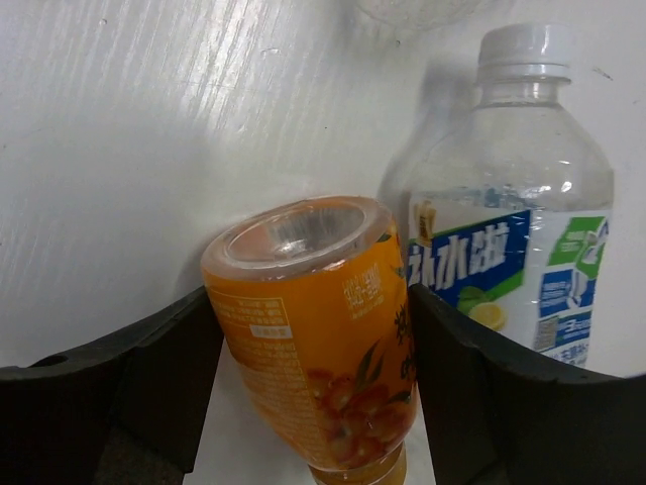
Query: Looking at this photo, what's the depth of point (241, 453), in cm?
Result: 17.5 cm
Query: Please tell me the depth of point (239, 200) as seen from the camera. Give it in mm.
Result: 149 mm
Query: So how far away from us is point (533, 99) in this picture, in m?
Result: 0.135 m
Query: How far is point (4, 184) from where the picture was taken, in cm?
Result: 12.0 cm
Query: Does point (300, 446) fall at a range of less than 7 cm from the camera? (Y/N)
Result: N
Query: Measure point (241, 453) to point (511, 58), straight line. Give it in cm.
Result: 19.0 cm
